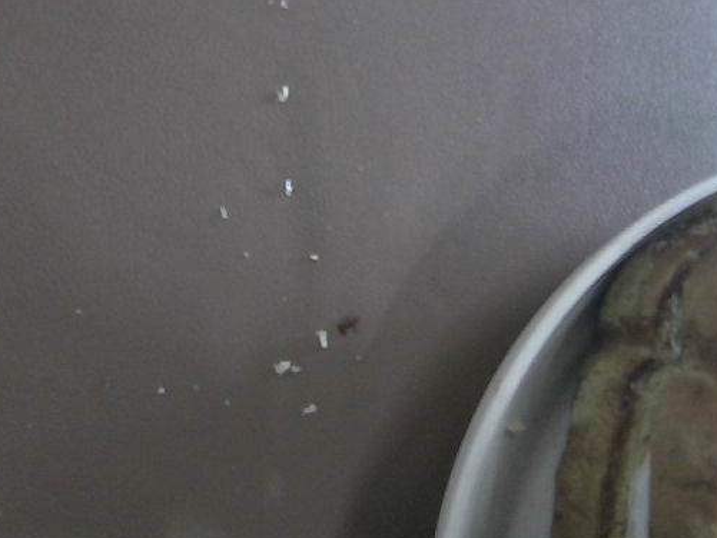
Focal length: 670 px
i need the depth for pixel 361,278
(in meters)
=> 0.146 meters
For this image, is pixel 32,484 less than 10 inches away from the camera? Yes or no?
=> yes
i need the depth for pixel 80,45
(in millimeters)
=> 125 millimeters
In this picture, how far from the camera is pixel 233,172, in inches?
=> 5.3 inches
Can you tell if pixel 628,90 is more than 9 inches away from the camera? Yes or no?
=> no
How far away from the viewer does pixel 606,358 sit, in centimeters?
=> 14.5 centimeters
